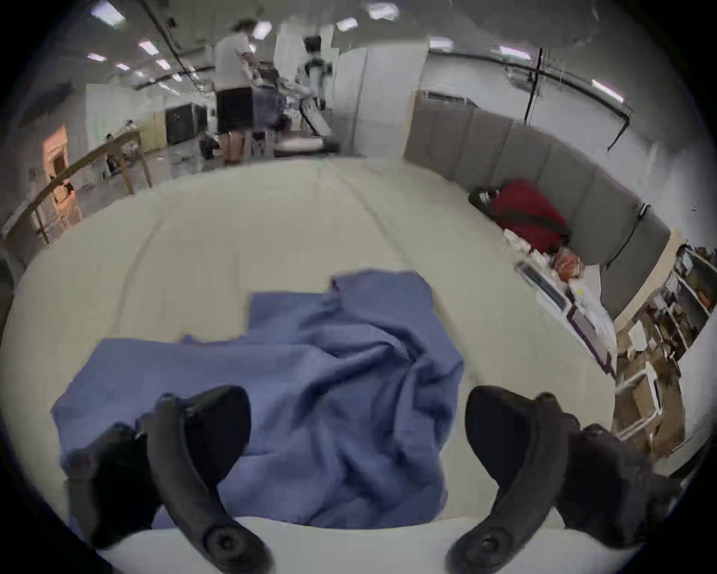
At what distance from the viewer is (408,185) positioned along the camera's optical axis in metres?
0.60

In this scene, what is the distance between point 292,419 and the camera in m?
0.13

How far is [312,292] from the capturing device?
0.24 metres

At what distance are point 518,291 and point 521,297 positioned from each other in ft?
0.05

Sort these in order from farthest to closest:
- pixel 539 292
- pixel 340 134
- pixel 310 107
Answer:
1. pixel 340 134
2. pixel 310 107
3. pixel 539 292

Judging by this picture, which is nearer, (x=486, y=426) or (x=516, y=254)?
(x=486, y=426)

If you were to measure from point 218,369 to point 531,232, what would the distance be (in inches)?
26.88

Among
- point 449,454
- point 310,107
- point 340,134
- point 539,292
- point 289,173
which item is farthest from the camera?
point 340,134

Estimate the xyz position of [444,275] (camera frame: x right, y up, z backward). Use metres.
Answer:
(0.127, 0.019, -0.298)

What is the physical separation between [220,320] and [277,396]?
111 millimetres

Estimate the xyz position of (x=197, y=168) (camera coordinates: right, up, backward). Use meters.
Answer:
(-2.288, 1.690, -2.117)

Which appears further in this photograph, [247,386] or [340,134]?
[340,134]

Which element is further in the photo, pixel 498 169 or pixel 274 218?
pixel 498 169

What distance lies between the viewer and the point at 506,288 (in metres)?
0.30

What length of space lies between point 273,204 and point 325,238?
0.17m

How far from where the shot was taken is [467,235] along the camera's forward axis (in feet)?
1.35

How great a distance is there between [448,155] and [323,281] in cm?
79.6

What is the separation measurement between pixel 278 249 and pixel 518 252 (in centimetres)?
52.4

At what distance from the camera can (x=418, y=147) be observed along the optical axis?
2.662 ft

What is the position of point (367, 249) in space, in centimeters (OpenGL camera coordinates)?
(1.3, 5.7, -31.2)

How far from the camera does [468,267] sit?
0.33 meters

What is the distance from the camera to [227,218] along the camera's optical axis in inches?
13.06

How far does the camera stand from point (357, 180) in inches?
22.12
